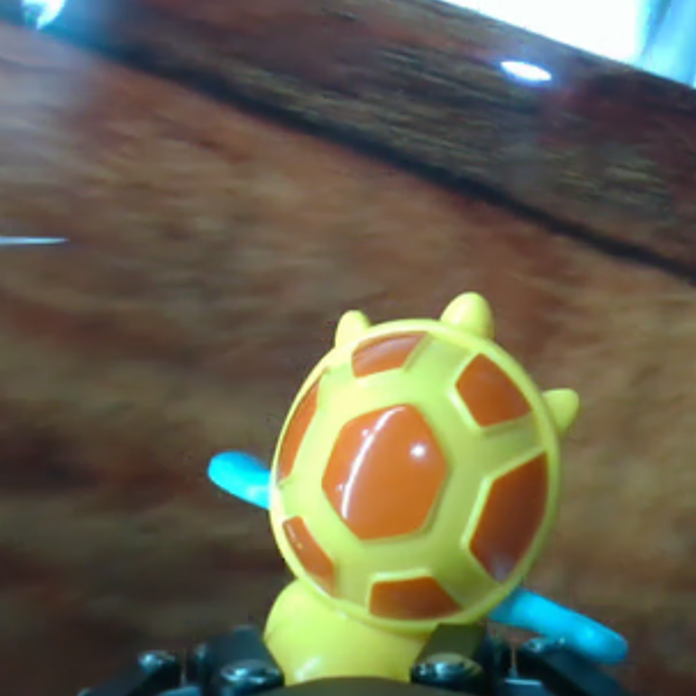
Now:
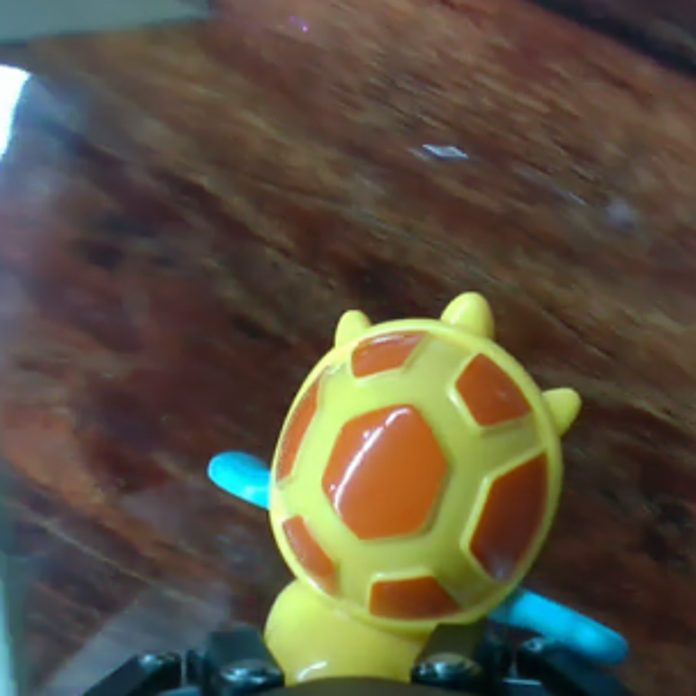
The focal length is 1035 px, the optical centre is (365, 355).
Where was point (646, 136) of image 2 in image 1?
[246, 205]
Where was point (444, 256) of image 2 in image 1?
[13, 379]
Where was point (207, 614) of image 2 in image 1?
out of view
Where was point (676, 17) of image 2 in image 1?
[263, 57]
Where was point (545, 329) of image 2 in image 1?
[151, 463]
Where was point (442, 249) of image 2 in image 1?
[9, 370]
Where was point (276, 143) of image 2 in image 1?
out of view
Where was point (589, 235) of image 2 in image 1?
[192, 335]
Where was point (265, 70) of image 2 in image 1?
out of view
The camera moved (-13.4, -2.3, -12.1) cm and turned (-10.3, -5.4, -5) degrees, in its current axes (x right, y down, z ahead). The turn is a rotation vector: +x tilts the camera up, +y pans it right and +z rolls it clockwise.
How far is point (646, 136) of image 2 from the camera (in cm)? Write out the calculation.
Same point in image 1: (246, 205)
Lens distortion: small
Corrected for the turn = (246, 205) rotated by (10.3, 5.4, 5) degrees = (363, 3)
Disparity in x = 363 - 646 = -283 px
Pixels from centre = 363 - 365 = -2 px
Depth = (focal length * move right - pixels from centre * move ahead) / disparity = (1035 * (-13.4) - (-2) * (-12.1)) / (-283) = (-13869 - 24.2) / (-283) = -13893.2 / (-283) = 49.1 cm
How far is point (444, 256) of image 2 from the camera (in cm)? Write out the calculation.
Same point in image 1: (13, 379)
Lens distortion: small
Corrected for the turn = (13, 379) rotated by (10.3, 5.4, 5) degrees = (122, 167)
Disparity in x = 122 - 444 = -322 px
Pixels from centre = 122 - 365 = -243 px
Depth = (focal length * move right - pixels from centre * move ahead) / disparity = (1035 * (-13.4) - (-243) * (-12.1)) / (-322) = (-13869 - 2940.3) / (-322) = -16809.3 / (-322) = 52.2 cm
